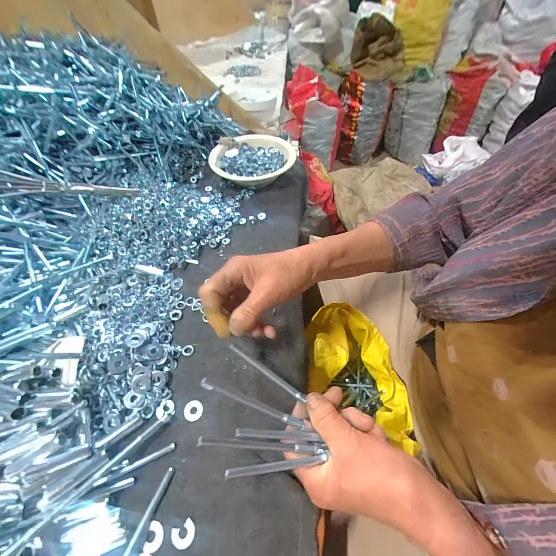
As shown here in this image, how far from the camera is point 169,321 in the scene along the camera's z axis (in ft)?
1.094

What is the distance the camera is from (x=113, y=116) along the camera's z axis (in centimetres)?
50.8

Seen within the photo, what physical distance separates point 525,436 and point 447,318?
0.114 meters

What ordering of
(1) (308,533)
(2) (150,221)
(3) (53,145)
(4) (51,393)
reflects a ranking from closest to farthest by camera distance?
(1) (308,533), (4) (51,393), (2) (150,221), (3) (53,145)

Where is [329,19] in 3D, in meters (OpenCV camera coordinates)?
(0.260, -1.311, 1.317)

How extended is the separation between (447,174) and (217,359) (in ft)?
2.706

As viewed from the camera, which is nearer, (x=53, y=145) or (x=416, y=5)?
(x=53, y=145)

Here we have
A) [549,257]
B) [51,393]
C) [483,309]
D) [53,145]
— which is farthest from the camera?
[53,145]

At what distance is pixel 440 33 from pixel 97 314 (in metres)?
2.239

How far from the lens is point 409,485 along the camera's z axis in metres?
0.180

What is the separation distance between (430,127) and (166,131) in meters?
1.558

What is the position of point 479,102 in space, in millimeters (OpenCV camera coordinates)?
(1071, -937, 1382)

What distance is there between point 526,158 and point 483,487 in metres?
0.270

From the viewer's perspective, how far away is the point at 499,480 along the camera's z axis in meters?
0.187

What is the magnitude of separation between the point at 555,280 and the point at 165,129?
2.058 ft

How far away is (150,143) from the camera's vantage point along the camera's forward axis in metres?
0.569

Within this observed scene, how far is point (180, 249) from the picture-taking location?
0.401 metres

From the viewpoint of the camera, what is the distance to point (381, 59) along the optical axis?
1300 millimetres

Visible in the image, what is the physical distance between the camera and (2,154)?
0.449 m

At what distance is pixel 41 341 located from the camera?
30.4cm

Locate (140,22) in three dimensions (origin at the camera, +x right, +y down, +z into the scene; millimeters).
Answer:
(-290, -538, 547)

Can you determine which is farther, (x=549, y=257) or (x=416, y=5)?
(x=416, y=5)
